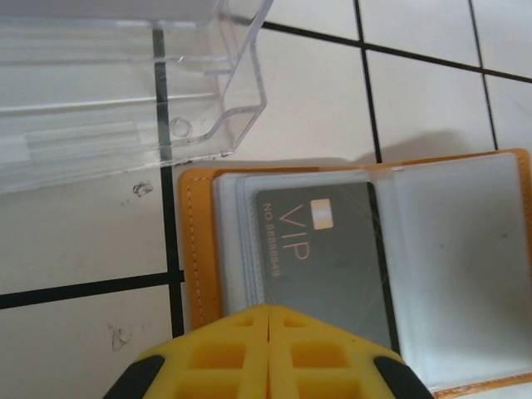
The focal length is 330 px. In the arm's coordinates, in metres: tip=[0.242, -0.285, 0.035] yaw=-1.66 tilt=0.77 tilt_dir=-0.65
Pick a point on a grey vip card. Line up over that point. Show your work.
Grey vip card: at (324, 263)
Where the gripper would land: (234, 308)
Error right in the image ≈ 0.031 m
Error up in the image ≈ 0.016 m
Image right, in the arm's axes = (cos(yaw), sin(yaw)) = (cos(-1.66), sin(-1.66)) = (-0.089, -0.996)
Image up, in the arm's axes = (-sin(yaw), cos(yaw)) = (0.996, -0.089)
Move = error right · image right + error up · image up = 0.031 · (-0.089, -0.996) + 0.016 · (0.996, -0.089) = (0.013, -0.032) m
New position = tip + move = (0.242, -0.285) + (0.013, -0.032) = (0.255, -0.317) m
Length of the move = √(0.013² + (-0.032)²) = 0.035 m
Already lined up (within 0.02 m)? 0.035 ≥ 0.02, so no
